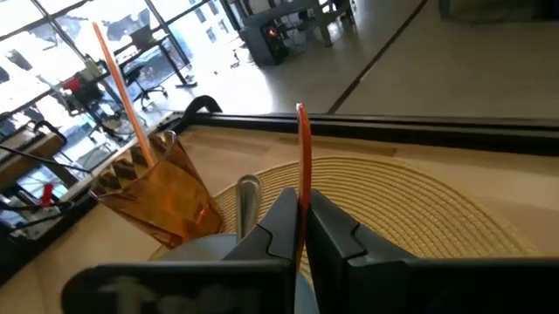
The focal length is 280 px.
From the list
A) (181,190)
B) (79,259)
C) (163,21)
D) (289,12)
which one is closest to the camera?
(181,190)

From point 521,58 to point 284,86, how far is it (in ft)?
5.923

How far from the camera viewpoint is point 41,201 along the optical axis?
1.628ft

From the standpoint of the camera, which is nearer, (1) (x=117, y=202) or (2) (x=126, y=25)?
(1) (x=117, y=202)

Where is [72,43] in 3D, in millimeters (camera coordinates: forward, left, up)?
(3604, 2659, 1451)

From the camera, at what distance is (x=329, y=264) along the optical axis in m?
0.071

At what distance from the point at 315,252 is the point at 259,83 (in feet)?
10.562

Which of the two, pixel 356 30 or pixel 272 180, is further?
pixel 356 30

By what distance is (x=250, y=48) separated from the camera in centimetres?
354.3

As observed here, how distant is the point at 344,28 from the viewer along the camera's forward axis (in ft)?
11.201

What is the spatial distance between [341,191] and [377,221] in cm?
5.2

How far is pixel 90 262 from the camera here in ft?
1.231

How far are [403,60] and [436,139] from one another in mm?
2184

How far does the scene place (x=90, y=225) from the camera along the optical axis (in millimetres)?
456

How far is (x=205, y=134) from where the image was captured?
54.3 cm

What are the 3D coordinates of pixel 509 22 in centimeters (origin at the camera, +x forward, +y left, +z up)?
(191.8, -157.7, 91.5)

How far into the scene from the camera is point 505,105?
1.371m

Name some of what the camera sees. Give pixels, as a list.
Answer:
- utensil (303, 157)
